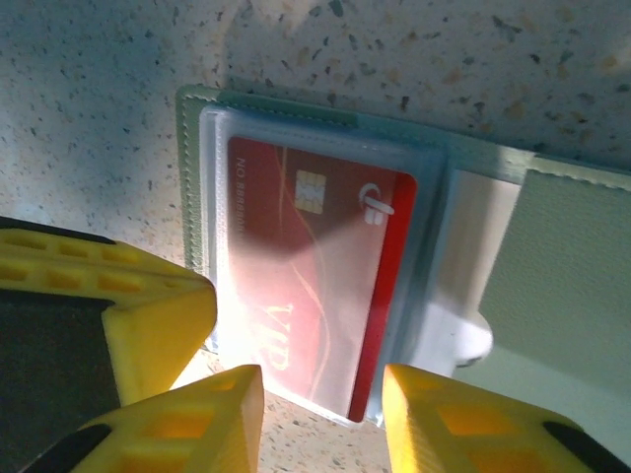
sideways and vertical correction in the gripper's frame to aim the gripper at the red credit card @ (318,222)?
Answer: Move the gripper 0.001 m left and 0.030 m up.
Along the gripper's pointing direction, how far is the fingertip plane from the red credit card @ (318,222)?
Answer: Close to 0.029 m.
